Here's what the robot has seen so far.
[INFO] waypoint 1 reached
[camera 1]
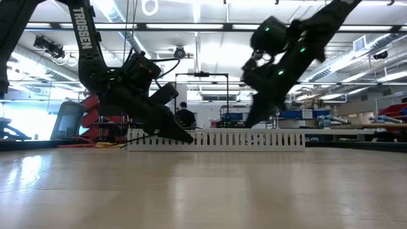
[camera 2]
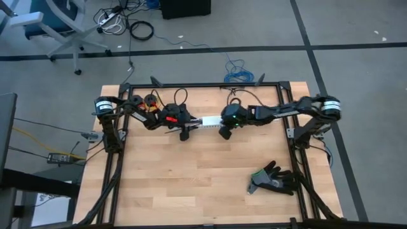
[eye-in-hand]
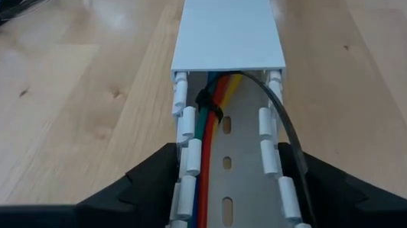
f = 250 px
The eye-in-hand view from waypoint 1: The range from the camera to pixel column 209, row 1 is 5.8 inches.
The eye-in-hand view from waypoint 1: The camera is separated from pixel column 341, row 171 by 3.0 inches.
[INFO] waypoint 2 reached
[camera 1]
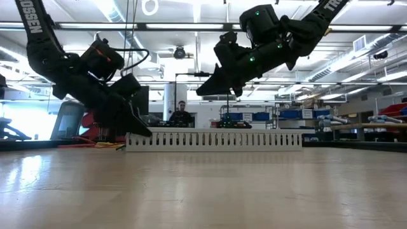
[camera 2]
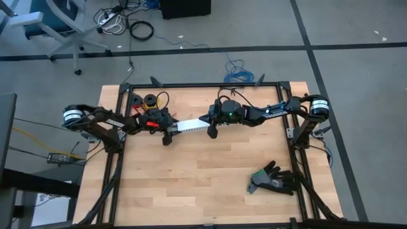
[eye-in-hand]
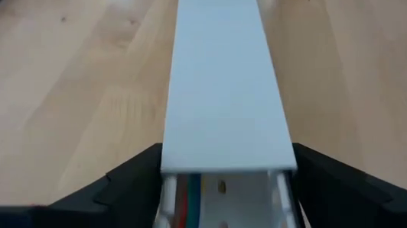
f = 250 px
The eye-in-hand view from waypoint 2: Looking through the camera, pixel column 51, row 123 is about 6.7 inches away.
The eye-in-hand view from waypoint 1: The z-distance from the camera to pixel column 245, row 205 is 4.5 inches.
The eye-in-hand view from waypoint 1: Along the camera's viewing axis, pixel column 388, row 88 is 6.2 inches out.
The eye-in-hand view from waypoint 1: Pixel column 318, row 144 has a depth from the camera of 5.4 inches.
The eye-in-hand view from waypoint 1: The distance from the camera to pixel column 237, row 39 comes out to 4.8 inches.
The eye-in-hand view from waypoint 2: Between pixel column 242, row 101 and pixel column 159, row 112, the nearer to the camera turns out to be pixel column 242, row 101.
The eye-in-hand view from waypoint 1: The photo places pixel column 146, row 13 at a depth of 9.5 inches.
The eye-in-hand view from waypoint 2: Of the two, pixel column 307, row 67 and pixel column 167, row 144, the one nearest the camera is pixel column 167, row 144.
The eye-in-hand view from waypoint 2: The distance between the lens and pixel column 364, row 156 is 5.7 inches.
